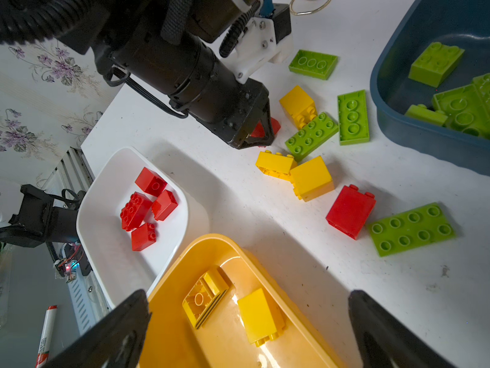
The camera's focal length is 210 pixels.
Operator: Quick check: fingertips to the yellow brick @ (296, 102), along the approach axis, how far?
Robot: 22.4cm
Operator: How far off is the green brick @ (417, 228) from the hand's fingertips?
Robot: 18.8cm
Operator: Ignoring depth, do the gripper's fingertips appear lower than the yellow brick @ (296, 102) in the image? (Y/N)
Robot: Y
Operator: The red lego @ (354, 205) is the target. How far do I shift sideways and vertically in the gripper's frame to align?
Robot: 10.7cm to the right, 2.2cm down
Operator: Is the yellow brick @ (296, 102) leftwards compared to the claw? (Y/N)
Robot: N
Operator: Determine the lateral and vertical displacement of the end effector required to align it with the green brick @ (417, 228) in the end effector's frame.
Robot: 16.1cm to the right, 3.5cm down
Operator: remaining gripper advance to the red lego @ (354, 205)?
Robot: 10.9cm
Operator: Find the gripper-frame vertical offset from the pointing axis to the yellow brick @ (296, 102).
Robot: 5.3cm up
